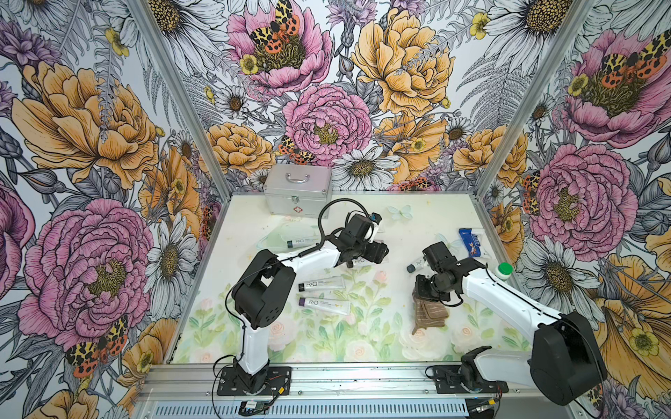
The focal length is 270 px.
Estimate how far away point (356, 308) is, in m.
0.89
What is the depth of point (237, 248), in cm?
105.4
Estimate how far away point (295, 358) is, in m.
0.80
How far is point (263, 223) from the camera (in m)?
1.13
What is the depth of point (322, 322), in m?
0.87
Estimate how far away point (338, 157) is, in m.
1.12
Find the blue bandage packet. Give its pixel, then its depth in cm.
(472, 243), 102.1 cm
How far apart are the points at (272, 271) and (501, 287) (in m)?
0.47
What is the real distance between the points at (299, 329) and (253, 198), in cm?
64.9
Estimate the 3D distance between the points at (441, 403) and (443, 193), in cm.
85.8
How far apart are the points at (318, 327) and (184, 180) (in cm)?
69.6
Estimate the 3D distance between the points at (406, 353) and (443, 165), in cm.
77.2
